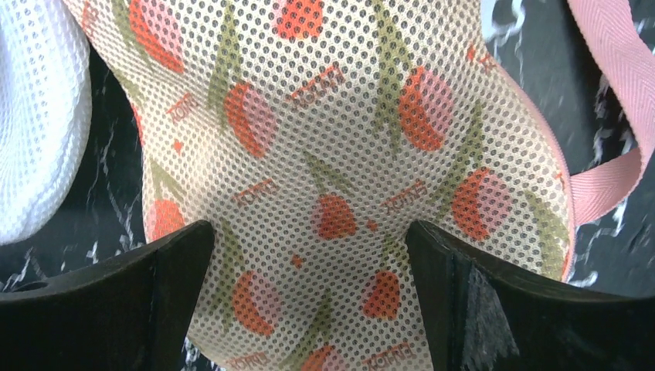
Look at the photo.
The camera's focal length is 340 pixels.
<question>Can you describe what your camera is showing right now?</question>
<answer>Two dark gripper fingers are over a pale mesh-like fabric item printed with red and green shapes, with a pink strap to the right, a white object at the left and a dark speckled surface underneath.</answer>
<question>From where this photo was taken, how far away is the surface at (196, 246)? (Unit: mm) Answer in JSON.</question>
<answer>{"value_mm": 128}</answer>
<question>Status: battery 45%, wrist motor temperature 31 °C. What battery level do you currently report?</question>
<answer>45%</answer>
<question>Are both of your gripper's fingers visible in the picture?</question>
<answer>Yes, two dark fingers are visible near the bottom of the picture.</answer>
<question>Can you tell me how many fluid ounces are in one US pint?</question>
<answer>16 fluid ounces</answer>
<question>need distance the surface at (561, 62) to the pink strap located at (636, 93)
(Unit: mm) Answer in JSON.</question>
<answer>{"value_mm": 29}</answer>
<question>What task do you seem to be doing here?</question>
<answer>I seem to be reaching down to grasp a patterned piece of fabric.</answer>
